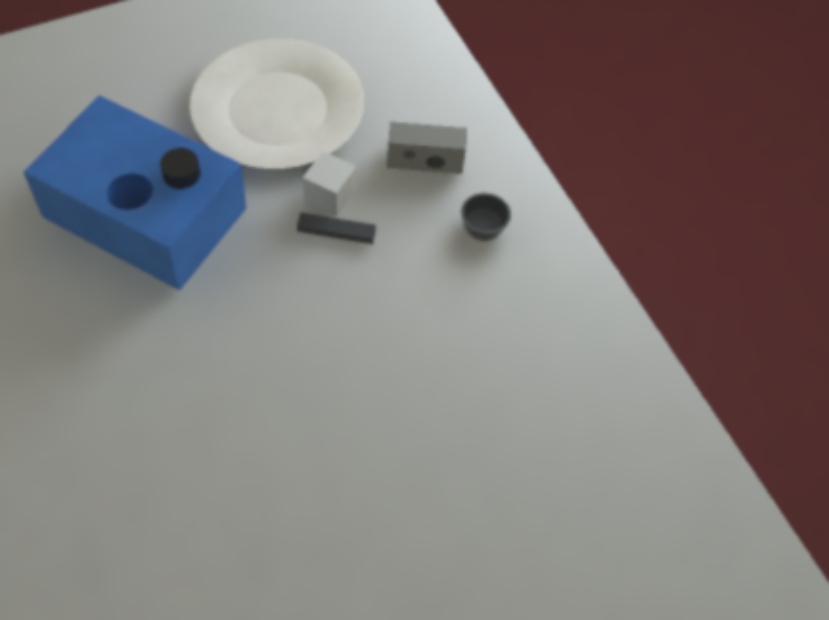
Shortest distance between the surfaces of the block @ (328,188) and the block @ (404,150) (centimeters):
4.5
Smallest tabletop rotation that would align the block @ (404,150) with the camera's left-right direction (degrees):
4
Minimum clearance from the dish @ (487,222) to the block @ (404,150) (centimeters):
4.4
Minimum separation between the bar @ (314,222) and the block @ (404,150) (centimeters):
8.3
